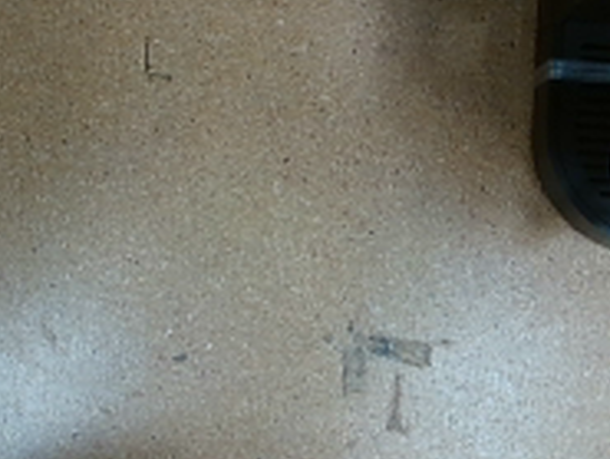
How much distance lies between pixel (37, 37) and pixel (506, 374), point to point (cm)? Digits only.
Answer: 29.6
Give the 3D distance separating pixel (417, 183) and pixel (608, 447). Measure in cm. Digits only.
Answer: 16.3
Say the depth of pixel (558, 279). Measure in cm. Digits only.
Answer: 52.4
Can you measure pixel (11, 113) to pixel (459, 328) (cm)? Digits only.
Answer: 25.5
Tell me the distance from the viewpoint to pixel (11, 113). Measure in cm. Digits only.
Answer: 51.4
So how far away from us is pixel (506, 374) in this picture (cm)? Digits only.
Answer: 52.1
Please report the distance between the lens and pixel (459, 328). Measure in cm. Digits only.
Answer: 52.0
